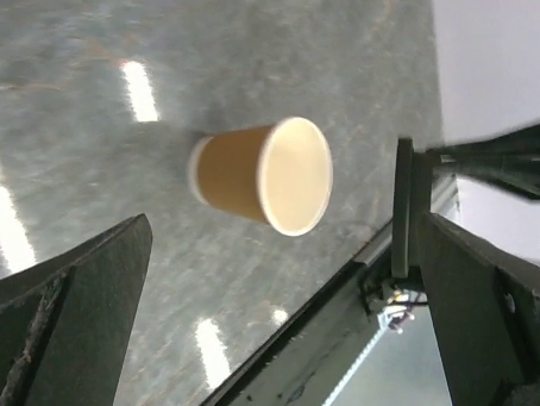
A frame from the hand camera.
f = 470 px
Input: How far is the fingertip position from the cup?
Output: 19.6 cm.
